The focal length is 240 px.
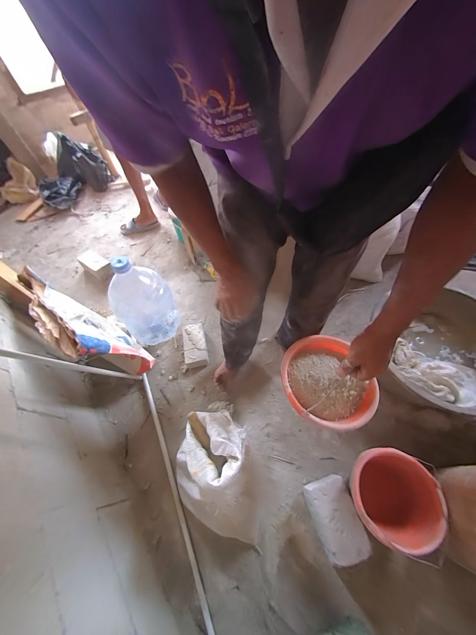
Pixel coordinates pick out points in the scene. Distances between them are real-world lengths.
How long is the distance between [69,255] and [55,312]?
35.19 inches

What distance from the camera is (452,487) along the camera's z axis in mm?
628

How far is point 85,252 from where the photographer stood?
1.42 meters

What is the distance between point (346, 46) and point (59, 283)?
1573mm

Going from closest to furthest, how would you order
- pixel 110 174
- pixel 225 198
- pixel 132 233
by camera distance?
pixel 225 198 < pixel 132 233 < pixel 110 174

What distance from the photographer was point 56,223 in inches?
61.27

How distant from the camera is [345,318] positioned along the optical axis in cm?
116.6

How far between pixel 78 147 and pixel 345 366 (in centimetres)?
205.4

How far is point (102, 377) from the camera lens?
1.03 meters

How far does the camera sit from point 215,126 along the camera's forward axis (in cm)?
22.3

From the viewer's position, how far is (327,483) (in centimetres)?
72.4

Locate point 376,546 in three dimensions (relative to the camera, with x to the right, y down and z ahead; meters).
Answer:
(0.412, 0.680, 0.703)

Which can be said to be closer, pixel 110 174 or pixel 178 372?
pixel 178 372

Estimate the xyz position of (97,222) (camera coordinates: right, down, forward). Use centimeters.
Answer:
(-93.7, -63.2, 157.5)

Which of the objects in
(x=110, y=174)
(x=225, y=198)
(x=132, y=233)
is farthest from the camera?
(x=110, y=174)

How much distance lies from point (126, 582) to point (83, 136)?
2521 mm

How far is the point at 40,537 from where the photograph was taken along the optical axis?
1.481 feet

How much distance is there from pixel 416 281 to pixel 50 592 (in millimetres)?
792

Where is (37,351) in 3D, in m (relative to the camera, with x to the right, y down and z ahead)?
(-0.744, 0.126, 0.880)

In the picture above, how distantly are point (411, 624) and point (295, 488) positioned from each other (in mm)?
378

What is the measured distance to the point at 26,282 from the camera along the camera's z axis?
0.84 meters

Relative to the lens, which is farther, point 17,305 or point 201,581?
point 17,305

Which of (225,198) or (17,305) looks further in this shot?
(17,305)
